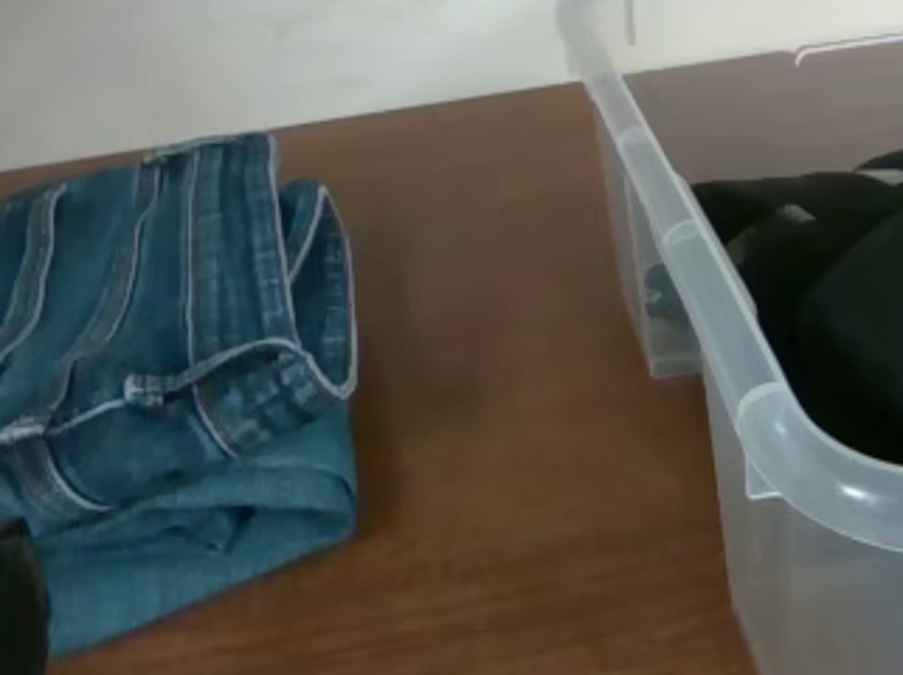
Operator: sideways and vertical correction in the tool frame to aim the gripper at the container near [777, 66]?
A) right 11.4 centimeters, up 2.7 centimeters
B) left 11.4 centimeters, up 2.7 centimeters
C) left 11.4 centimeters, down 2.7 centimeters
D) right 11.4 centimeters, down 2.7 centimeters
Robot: D) right 11.4 centimeters, down 2.7 centimeters
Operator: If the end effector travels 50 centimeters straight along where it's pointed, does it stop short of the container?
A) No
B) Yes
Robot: A) No
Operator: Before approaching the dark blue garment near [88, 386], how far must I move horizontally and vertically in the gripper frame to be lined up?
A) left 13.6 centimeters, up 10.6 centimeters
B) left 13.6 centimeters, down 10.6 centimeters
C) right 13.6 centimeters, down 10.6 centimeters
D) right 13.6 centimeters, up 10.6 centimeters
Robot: B) left 13.6 centimeters, down 10.6 centimeters
